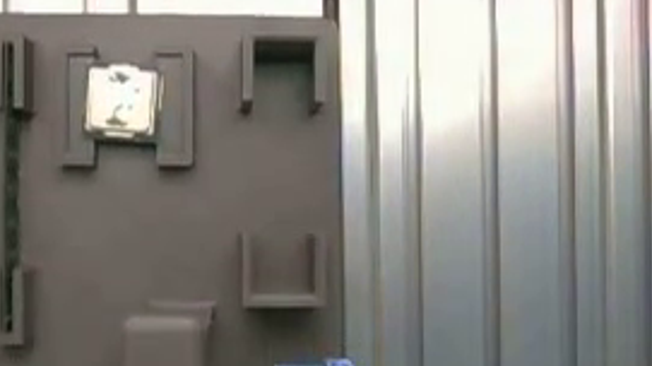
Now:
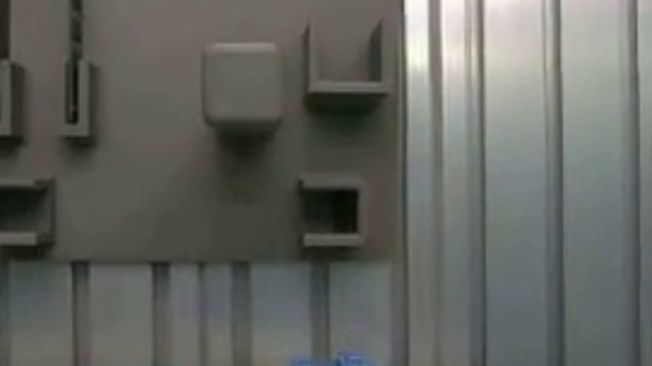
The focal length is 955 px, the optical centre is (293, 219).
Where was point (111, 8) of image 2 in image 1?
[48, 209]
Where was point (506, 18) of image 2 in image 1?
[443, 209]
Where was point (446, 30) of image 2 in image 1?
[384, 222]
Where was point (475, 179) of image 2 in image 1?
out of view
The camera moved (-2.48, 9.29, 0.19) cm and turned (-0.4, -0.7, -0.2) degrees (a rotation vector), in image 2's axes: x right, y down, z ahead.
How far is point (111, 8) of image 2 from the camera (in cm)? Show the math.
In image 1: (48, 209)
Lens distortion: small
Corrected for the turn = (48, 209) rotated by (0.4, 0.7, 0.2) degrees = (60, 202)
Disparity in y = 202 − 8 = 194 px
Pixels from centre = 202 − 219 = -17 px
Depth = (focal length × move down − pixels from centre × move ahead) / disparity = (955 × 9.29 − (-17) × 0.19) / 194 = (8871.95 − (-3.23)) / 194 = 8875.18 / 194 = 45.7 cm
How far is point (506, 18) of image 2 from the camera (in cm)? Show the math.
In image 1: (443, 209)
Lens distortion: small
Corrected for the turn = (443, 209) rotated by (0.4, 0.7, 0.2) degrees = (455, 203)
Disparity in y = 203 − 18 = 185 px
Pixels from centre = 203 − 219 = -16 px
Depth = (focal length × move down − pixels from centre × move ahead) / disparity = (955 × 9.29 − (-16) × 0.19) / 185 = (8871.95 − (-3.04)) / 185 = 8874.99 / 185 = 48.0 cm
